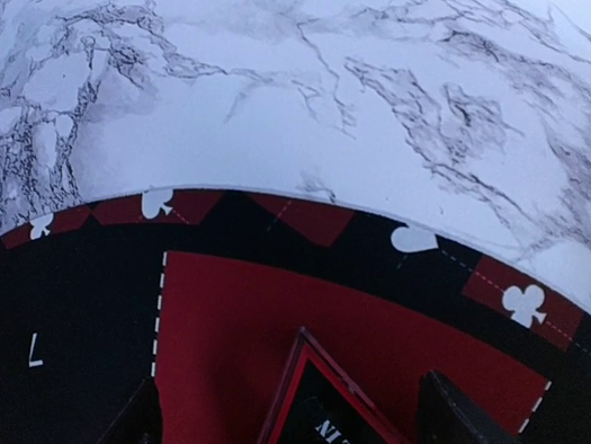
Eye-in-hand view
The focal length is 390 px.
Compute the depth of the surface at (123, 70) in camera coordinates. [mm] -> 170 millimeters.
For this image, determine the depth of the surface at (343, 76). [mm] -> 147 millimeters.
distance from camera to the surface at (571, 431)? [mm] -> 90 millimeters.
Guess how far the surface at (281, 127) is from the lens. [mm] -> 143 millimeters.
